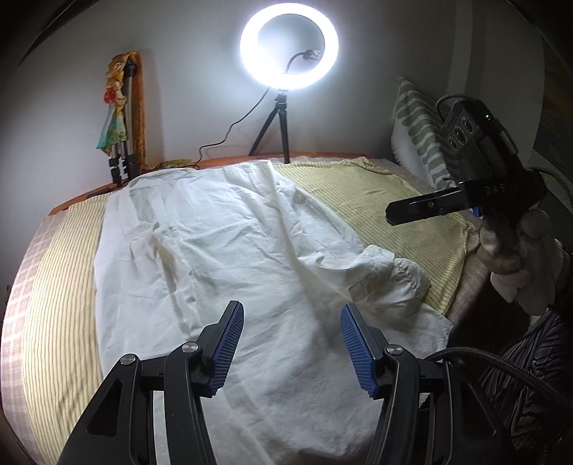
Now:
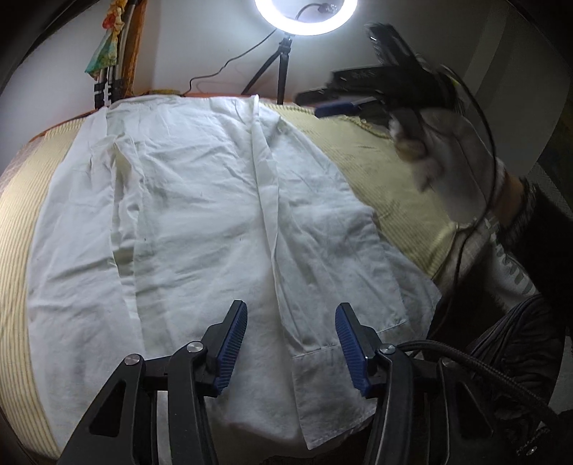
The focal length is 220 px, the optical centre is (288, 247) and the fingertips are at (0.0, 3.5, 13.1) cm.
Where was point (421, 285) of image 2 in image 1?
[434, 321]
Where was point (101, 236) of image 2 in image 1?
[170, 328]
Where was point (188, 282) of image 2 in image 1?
[253, 356]
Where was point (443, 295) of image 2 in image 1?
[455, 324]
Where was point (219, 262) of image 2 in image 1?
[273, 337]
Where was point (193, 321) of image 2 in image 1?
[264, 385]
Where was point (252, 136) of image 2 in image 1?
[279, 210]
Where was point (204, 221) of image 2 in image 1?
[253, 304]
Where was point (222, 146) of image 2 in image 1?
[249, 226]
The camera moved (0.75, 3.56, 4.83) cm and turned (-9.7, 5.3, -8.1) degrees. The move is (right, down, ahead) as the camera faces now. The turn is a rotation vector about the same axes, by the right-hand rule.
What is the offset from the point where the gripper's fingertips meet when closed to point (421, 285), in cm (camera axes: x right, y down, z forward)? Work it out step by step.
Same point in image 1: (434, 321)
Lens distortion: too large to triangulate
Estimated depth ≈ 19.5 cm
Right of the camera ≈ 13.7 cm
Down from the camera ≈ 4.0 cm
Offset = (right, down, depth) - fingertips = (13.7, 4.0, 19.5) - (0.0, 3.5, 13.1) = (13.7, 0.5, 6.4) cm
Between the fingers? no
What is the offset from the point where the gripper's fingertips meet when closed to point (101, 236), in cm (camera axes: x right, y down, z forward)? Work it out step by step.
Same point in image 1: (170, 328)
Lens distortion: too large to triangulate
Estimated depth ≈ 11.9 cm
Right of the camera ≈ -13.9 cm
Down from the camera ≈ -0.8 cm
Offset = (right, down, depth) - fingertips = (-13.9, -0.8, 11.9) - (0.0, 3.5, 13.1) = (-13.9, -4.3, -1.2) cm
Between the fingers? no
